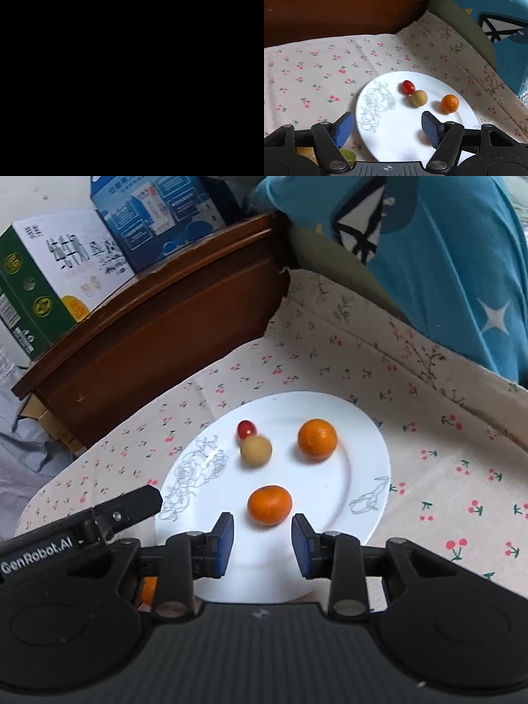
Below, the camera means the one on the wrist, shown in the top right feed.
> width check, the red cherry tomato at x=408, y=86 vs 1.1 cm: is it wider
yes
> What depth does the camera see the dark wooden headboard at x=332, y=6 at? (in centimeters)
34
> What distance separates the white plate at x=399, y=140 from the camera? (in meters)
0.22
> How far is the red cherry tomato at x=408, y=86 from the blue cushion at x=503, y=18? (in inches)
9
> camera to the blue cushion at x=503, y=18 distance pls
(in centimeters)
26
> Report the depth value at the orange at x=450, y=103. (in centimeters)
27
